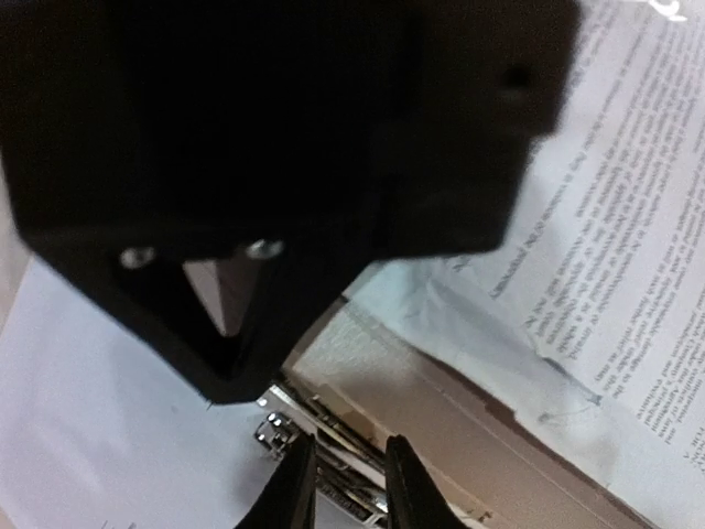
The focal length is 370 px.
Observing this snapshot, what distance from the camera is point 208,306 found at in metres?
0.111

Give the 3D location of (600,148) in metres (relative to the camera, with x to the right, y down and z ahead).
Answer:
(0.081, -0.036, 0.098)

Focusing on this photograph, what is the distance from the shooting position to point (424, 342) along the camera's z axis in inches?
4.07

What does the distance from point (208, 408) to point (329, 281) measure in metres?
0.078

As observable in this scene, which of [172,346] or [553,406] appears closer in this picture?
[172,346]

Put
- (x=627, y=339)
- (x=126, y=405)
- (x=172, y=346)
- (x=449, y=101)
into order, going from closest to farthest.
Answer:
(x=449, y=101)
(x=172, y=346)
(x=627, y=339)
(x=126, y=405)

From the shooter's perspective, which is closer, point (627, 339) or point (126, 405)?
point (627, 339)

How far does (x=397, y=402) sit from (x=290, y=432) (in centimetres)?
3.5

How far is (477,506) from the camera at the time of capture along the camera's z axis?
10.1cm

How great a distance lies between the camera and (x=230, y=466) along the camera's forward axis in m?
0.113

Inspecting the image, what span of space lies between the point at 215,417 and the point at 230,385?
3.4cm

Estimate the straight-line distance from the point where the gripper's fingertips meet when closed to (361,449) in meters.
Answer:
0.015

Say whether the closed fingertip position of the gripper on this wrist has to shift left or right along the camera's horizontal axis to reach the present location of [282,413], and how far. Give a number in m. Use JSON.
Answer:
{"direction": "left", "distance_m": 0.021}

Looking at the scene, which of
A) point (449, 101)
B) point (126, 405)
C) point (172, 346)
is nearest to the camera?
point (449, 101)

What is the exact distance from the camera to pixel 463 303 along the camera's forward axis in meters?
0.102

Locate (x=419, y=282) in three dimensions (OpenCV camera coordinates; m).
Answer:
(0.019, 0.007, 0.104)

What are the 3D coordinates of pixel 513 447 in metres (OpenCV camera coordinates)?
(0.052, 0.060, 0.100)

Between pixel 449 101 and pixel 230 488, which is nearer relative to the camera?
pixel 449 101

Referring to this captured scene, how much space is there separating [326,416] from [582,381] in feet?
0.262

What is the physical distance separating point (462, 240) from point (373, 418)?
0.084 metres

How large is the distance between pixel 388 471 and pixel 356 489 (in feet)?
0.092

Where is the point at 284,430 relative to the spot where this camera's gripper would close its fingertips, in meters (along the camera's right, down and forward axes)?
(-0.021, 0.002, 0.017)

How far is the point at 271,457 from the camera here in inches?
4.37

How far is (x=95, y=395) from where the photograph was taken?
123 mm

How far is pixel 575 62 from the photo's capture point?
0.100 m

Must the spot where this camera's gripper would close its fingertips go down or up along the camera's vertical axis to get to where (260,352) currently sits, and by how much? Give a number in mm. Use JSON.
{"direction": "up", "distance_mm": 31}

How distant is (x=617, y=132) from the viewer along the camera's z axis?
9.8cm
